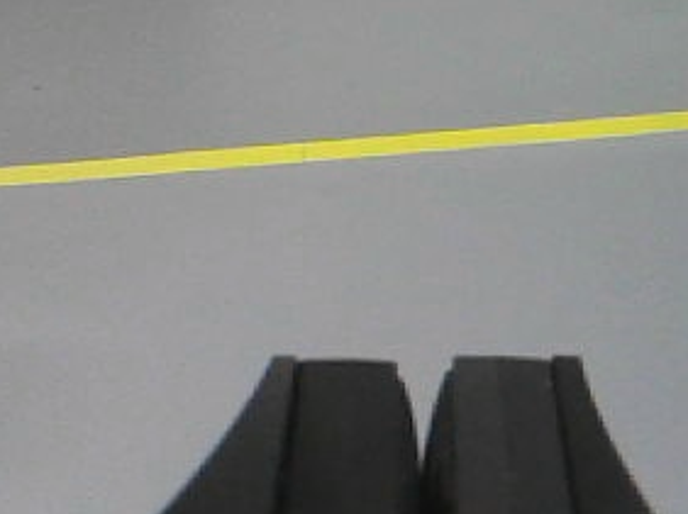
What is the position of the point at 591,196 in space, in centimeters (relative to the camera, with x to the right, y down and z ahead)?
(34.0, -8.3, 164.2)

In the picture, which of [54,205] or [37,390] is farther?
[54,205]

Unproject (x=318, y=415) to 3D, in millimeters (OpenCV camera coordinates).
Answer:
(-3, 17, 136)

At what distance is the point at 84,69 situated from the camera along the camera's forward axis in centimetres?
206.6

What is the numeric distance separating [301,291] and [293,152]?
33.1 cm

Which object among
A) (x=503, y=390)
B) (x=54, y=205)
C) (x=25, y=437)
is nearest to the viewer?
(x=503, y=390)

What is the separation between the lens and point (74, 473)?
1.33 meters

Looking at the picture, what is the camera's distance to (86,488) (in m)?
1.31

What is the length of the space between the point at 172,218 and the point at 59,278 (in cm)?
17.4

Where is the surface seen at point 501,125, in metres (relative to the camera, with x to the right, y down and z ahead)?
(0.237, -0.199, 1.805)

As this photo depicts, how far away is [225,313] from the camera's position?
4.979ft

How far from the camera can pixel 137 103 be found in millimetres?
1956

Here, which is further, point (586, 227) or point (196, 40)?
point (196, 40)

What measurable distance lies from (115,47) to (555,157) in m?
0.83

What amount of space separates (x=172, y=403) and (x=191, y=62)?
2.684 ft

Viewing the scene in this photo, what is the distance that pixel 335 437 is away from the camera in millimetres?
126

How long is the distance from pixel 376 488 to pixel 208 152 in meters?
1.72

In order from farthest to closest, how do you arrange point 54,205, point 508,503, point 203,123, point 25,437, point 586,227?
point 203,123 > point 54,205 > point 586,227 > point 25,437 > point 508,503

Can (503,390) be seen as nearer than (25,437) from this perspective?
Yes

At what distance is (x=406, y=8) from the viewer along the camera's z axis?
2145mm

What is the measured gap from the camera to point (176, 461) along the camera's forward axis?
1.32 meters

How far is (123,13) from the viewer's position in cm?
222.1

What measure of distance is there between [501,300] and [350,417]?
1.36 meters
